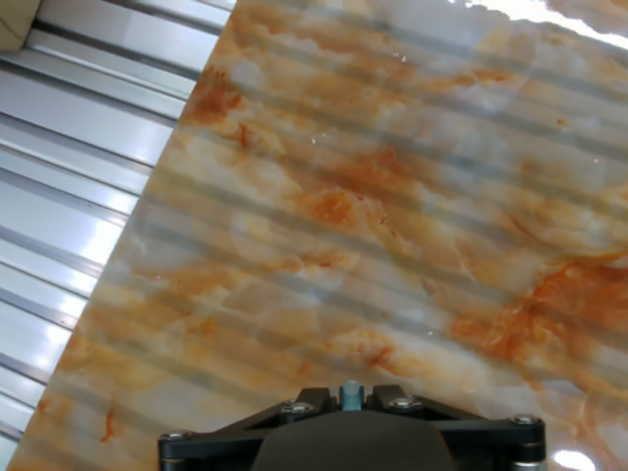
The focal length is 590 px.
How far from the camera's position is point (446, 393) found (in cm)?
37.1

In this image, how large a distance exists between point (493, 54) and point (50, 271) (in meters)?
0.353

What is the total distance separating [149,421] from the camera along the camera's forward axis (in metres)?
0.396

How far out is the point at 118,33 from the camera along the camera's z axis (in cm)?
47.7

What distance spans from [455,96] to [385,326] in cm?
17.2

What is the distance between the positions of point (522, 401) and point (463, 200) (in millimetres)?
136

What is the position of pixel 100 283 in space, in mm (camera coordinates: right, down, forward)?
(-149, 34, 427)

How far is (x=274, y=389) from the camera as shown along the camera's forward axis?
0.389 metres

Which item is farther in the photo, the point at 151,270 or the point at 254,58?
the point at 254,58

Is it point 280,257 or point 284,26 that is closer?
point 280,257

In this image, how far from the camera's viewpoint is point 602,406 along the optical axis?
35.4 cm

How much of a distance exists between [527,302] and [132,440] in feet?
0.896

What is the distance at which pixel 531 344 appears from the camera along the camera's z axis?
37.0 centimetres

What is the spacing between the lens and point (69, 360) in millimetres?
416

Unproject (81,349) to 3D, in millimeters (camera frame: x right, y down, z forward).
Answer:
(-158, 78, 417)

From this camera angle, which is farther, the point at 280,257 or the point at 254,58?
the point at 254,58

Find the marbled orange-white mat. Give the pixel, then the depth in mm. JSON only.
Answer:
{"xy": [458, 236], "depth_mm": 395}

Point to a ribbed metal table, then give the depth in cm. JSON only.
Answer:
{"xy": [24, 170], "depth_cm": 46.0}

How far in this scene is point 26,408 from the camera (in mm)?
413
